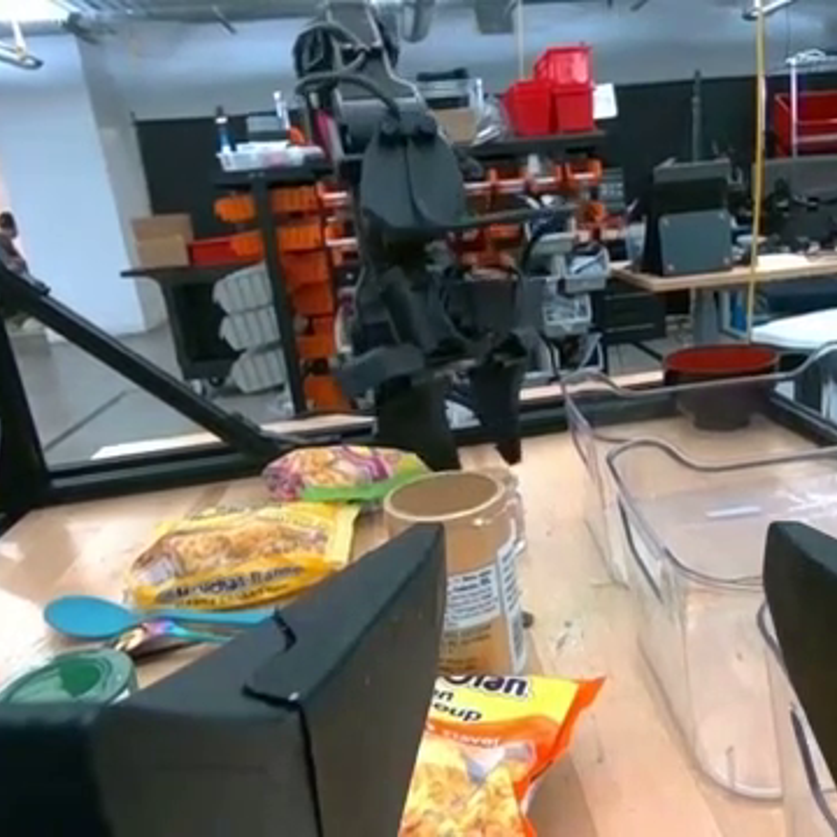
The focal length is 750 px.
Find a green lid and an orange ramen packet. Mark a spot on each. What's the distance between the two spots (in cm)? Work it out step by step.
Green lid: pixel (87, 675), depth ≈ 24.6 cm
Orange ramen packet: pixel (498, 724), depth ≈ 30.4 cm
Gap across the image ≈ 13.9 cm
Depth gap = 30.4 - 24.6 = 5.8 cm
Total distance = sqrt(gap across the image^2 + depth gap^2) = sqrt(13.9^2 + 5.8^2) = 15.1 cm
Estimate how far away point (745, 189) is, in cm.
266.1
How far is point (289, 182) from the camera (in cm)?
248.8
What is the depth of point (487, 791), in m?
0.259
